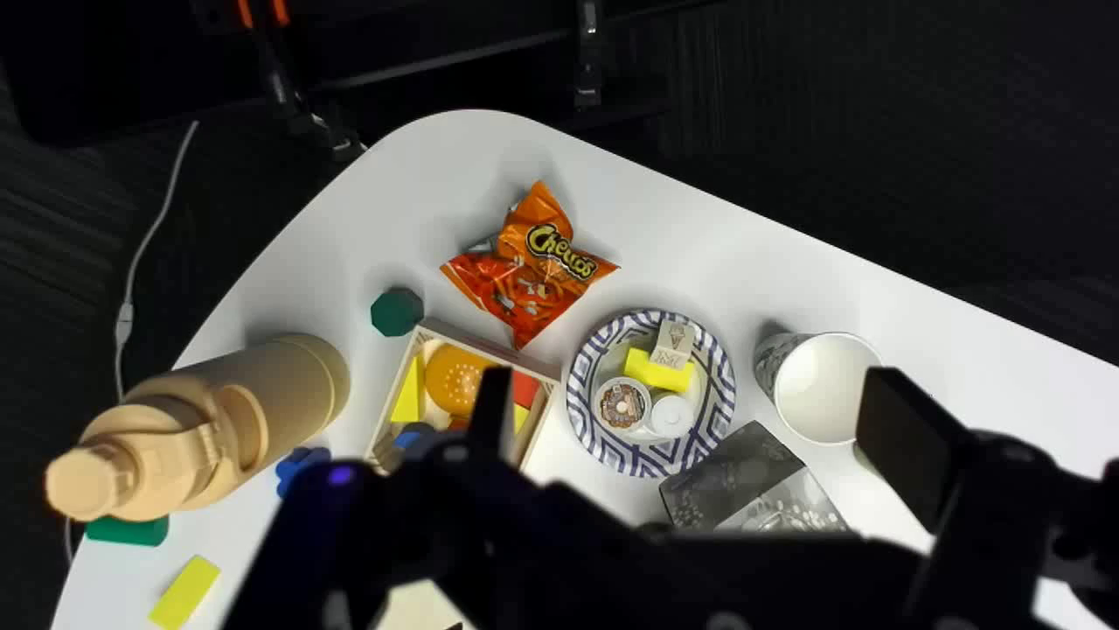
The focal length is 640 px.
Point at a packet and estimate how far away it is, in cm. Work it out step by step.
Pixel: (530, 267)
Opposite edges: (481, 309), (572, 229)
Size in the image = √((572 - 481)² + (309 - 229)²) = 121 px
Actual size ≈ 10.9 cm
Depth = focal length × actual size / size in the image = 640 × 10.9 / 121 = 57.7 cm
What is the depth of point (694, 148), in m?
1.251
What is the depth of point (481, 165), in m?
0.583
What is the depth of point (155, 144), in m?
1.203
